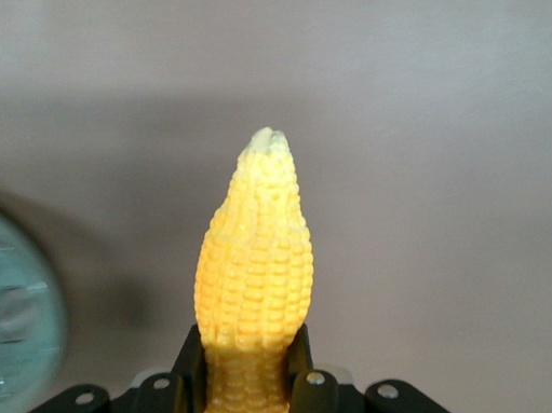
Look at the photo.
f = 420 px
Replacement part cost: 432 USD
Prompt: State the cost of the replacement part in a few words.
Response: 432 USD

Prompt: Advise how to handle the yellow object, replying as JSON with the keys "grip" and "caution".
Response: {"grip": "hold it firmly around the sides", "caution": "avoid squeezing too hard"}

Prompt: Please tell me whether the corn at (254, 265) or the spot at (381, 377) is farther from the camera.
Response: The spot at (381, 377)

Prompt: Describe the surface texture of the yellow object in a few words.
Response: Bumpy rows of kernels

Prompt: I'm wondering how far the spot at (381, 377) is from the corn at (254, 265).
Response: 0.324 metres

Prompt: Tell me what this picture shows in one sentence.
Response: An ear of yellow corn stands upright between black gripper fingers against a plain grey background, with part of a round teal object at the left edge.

